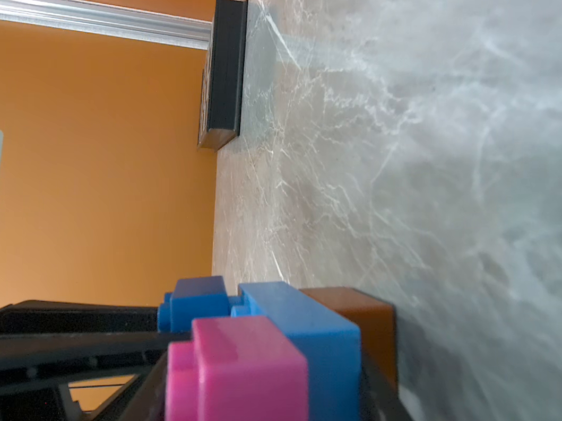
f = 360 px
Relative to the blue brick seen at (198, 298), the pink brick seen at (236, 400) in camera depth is closer.
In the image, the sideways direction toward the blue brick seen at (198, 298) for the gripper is left.
